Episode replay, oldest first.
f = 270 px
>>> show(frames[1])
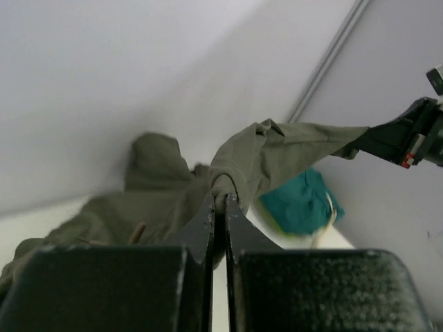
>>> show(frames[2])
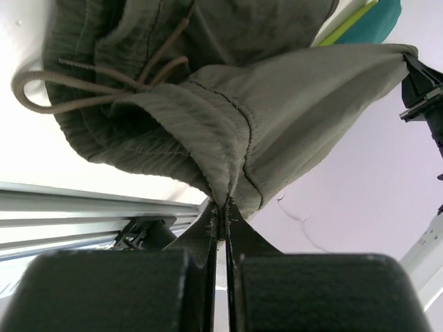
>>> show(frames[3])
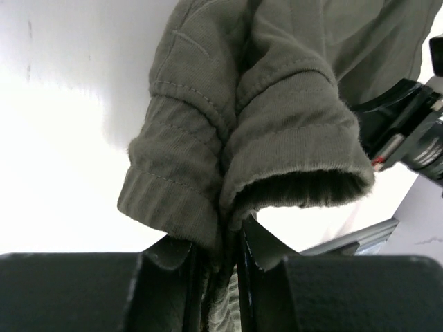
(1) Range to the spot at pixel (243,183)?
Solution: About 0.096 m
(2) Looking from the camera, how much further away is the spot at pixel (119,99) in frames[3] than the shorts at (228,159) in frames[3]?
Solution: About 0.102 m
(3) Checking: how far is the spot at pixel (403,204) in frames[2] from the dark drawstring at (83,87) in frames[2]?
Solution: About 0.818 m
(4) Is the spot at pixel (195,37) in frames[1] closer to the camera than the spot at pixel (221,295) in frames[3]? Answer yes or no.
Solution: No
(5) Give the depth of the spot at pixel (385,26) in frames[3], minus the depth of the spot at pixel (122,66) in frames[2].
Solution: 0.105 m
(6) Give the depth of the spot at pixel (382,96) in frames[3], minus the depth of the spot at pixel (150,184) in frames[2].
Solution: -0.117 m
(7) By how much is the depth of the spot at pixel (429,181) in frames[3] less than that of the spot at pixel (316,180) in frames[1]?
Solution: 0.188 m
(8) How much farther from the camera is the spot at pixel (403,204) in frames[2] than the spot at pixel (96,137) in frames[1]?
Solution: 0.185 m
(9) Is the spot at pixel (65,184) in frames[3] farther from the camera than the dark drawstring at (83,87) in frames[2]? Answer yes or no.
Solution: Yes
